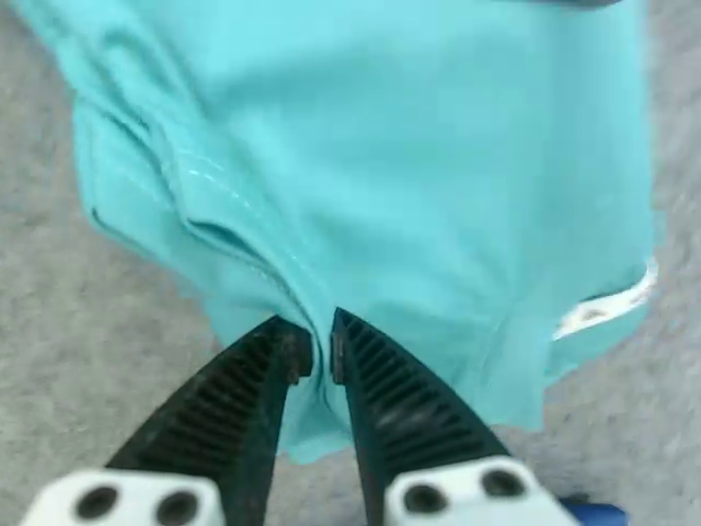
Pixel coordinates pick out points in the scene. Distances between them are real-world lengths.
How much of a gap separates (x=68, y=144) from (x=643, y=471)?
10.36 inches

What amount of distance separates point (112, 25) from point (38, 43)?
22 millimetres

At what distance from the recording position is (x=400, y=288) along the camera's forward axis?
0.531 feet

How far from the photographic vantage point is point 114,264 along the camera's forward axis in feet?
0.52

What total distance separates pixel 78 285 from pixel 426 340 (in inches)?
4.57

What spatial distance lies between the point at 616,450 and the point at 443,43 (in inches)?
7.39

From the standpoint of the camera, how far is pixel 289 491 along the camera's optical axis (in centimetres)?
20.9

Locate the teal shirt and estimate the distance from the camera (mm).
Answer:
(416, 166), 150 mm

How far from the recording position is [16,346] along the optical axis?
170 mm

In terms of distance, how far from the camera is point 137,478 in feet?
0.25

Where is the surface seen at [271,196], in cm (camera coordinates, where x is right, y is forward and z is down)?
(-2.2, 14.9, -1.8)

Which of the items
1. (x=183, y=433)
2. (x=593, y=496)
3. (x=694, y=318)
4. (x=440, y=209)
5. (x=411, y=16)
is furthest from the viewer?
(x=593, y=496)

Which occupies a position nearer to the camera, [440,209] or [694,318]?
[440,209]

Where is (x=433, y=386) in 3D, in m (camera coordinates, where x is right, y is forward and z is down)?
(0.018, 0.101, 0.026)

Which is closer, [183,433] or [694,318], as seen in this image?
[183,433]

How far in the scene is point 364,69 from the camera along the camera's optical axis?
138mm

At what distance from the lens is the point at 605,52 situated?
0.14 meters

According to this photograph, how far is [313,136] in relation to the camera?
14.5cm
